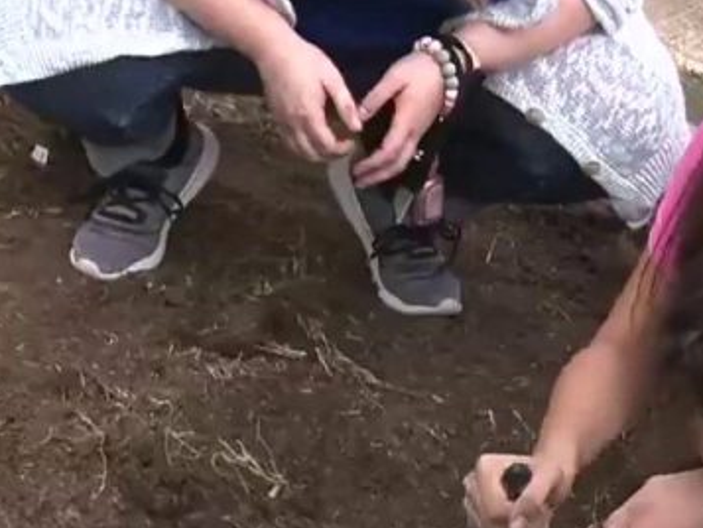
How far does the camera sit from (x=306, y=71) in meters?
2.37

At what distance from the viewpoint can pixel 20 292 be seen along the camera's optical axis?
2.54 meters

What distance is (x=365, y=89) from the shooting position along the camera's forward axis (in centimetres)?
260

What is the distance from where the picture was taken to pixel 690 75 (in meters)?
3.34

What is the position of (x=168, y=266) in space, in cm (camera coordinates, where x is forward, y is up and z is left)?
(267, 0, 23)

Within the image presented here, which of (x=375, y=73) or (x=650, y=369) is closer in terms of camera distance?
(x=650, y=369)

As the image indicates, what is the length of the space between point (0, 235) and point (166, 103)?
0.87ft

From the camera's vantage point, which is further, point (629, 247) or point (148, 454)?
point (629, 247)

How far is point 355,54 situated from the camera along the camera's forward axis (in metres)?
2.59

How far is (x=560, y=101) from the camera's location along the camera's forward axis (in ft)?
8.54

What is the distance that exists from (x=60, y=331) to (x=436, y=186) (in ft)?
1.69

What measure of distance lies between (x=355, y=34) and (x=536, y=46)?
219mm

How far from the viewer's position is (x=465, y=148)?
2.67 m

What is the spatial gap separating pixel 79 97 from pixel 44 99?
0.18ft

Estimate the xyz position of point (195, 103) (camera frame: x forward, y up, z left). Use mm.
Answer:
(3066, 233, 226)

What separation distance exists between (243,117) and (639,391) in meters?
1.06

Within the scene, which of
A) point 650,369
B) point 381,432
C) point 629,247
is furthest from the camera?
point 629,247

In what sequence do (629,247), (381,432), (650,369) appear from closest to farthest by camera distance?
(650,369) → (381,432) → (629,247)

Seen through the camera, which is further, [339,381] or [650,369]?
[339,381]

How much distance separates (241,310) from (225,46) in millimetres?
328

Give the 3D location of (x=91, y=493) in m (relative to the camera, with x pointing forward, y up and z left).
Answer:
(2.23, -0.24, 0.28)

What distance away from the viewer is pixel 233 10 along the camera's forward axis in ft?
7.99

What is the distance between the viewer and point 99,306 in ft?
8.40
